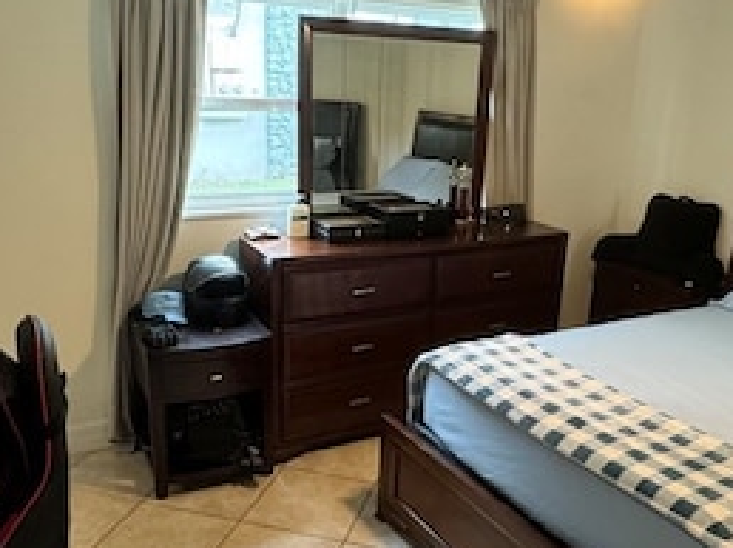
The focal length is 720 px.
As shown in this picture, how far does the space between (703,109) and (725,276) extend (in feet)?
2.88

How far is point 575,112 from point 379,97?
117 cm

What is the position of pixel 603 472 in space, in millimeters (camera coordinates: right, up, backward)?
(580, -487, -1693)

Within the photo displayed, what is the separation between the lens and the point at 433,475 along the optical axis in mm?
2265

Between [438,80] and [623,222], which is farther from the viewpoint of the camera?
[623,222]

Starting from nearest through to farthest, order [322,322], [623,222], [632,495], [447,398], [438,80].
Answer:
[632,495]
[447,398]
[322,322]
[438,80]
[623,222]

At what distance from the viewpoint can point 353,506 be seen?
8.84ft

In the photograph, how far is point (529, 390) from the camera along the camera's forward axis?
2054 mm

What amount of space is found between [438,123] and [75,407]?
2.06 m

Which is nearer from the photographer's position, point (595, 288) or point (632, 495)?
point (632, 495)

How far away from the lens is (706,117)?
142 inches

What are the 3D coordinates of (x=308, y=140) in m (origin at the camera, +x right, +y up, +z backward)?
(-0.24, 0.57, -3.18)

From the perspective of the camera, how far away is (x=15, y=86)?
2687 millimetres

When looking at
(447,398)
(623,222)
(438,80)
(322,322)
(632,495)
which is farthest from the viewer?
(623,222)

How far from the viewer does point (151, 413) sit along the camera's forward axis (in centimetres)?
265

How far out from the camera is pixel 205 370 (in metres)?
2.67

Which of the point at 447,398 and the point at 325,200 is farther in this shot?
the point at 325,200

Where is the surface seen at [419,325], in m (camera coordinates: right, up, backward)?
(0.24, -0.23, -3.12)

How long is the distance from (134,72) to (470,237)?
153 centimetres

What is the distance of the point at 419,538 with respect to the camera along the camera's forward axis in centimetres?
238

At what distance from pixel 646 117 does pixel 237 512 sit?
2934 millimetres

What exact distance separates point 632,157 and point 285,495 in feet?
8.71

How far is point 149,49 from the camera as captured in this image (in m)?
2.74
